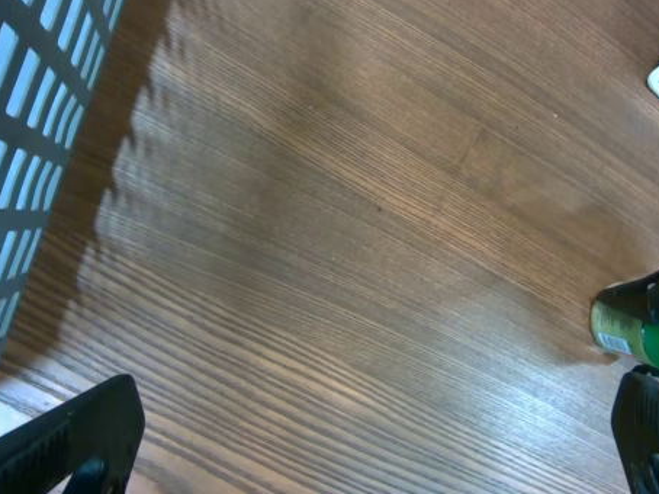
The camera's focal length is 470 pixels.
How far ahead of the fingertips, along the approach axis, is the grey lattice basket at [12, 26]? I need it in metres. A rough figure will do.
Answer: 0.10
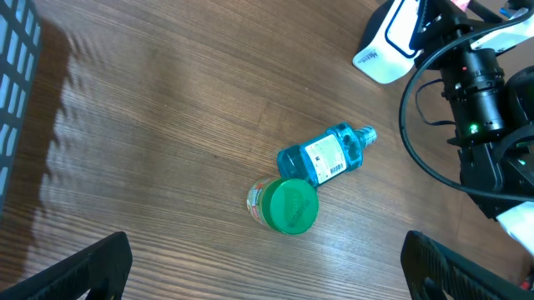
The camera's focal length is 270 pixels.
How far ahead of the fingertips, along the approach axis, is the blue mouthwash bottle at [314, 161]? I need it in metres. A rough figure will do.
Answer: 0.27
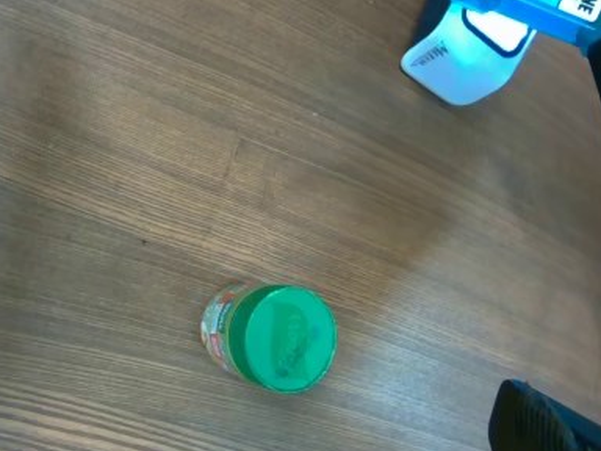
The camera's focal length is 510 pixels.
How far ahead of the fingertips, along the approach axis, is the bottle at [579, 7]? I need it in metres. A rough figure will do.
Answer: 0.29
